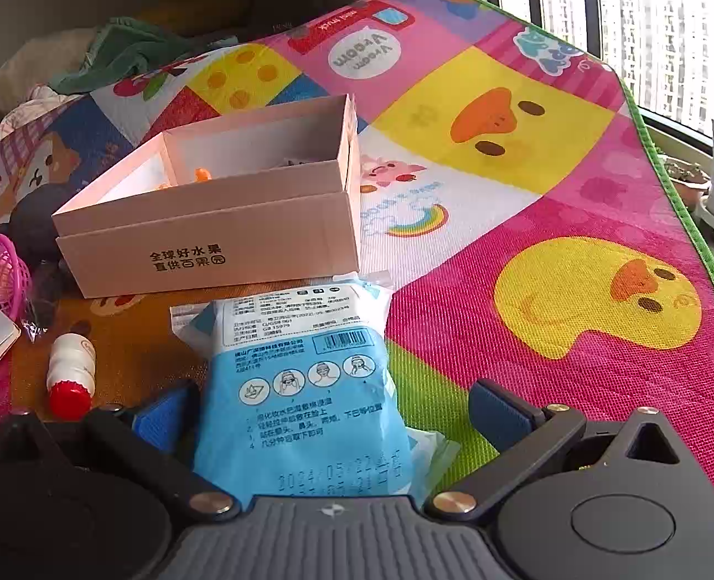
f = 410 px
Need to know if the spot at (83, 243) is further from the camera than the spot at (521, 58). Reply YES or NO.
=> NO
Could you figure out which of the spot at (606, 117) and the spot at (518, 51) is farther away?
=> the spot at (518, 51)
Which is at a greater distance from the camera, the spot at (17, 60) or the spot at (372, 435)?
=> the spot at (17, 60)
